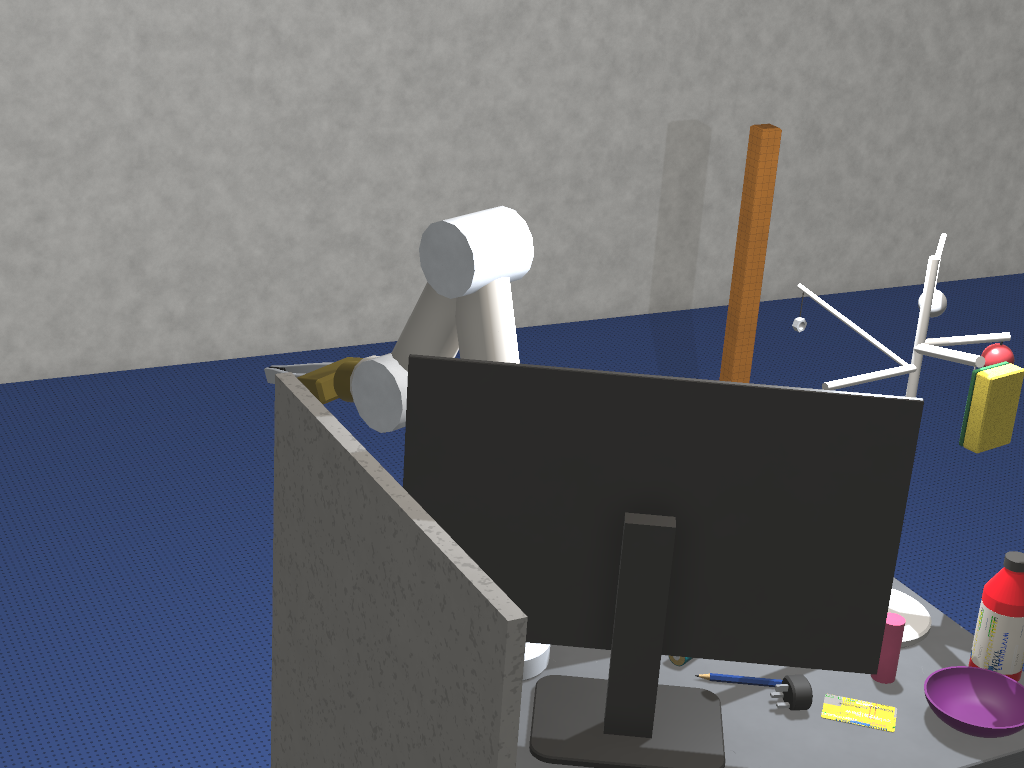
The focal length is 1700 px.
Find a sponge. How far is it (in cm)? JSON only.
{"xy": [991, 407], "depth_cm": 196.2}
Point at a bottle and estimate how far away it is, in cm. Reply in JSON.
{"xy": [1002, 621], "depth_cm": 206.7}
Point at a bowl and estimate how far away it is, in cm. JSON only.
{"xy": [976, 701], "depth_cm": 205.2}
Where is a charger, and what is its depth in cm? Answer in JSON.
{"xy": [794, 693], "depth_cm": 199.9}
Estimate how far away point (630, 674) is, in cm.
189.8
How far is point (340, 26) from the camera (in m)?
4.510
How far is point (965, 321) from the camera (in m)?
5.419
